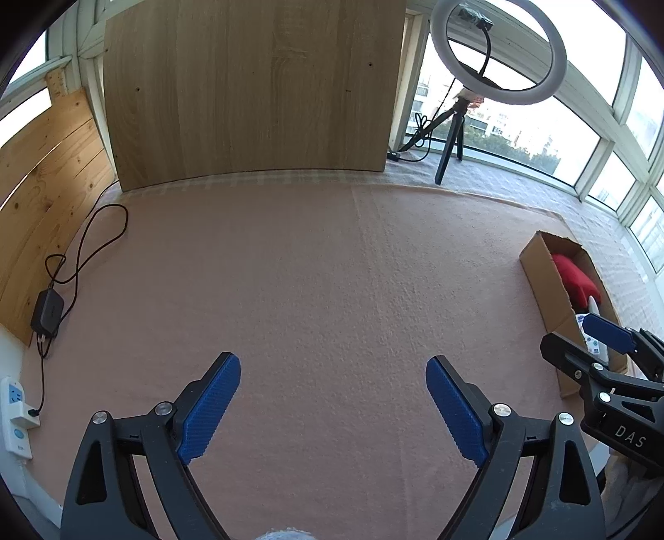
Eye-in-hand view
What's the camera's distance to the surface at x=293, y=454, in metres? 0.186 metres.
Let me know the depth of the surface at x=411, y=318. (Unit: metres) 0.277 metres.
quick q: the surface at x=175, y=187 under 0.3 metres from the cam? No.
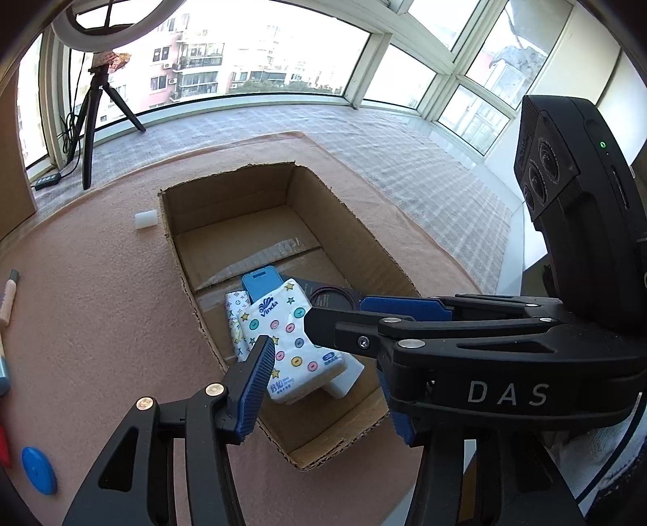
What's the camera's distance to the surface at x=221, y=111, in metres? 0.463 metres.
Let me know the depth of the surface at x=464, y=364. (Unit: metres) 0.047 metres.
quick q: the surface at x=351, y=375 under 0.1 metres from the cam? No.
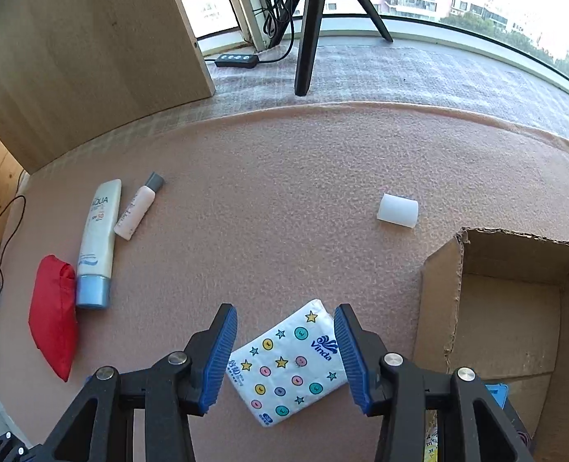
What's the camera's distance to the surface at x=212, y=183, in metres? 0.226 metres.
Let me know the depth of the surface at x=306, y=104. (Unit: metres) 0.237 metres.
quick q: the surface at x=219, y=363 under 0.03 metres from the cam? No.
